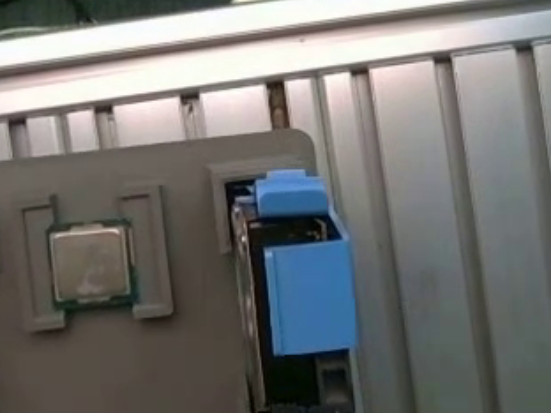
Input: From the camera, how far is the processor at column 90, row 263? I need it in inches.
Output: 11.9in
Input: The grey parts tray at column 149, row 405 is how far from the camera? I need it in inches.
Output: 12.7in
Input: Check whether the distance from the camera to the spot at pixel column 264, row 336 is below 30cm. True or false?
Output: True
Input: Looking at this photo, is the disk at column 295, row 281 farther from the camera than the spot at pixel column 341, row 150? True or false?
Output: False
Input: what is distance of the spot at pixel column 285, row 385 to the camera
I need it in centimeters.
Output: 17.2cm
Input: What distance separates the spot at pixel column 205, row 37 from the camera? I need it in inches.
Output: 12.6in
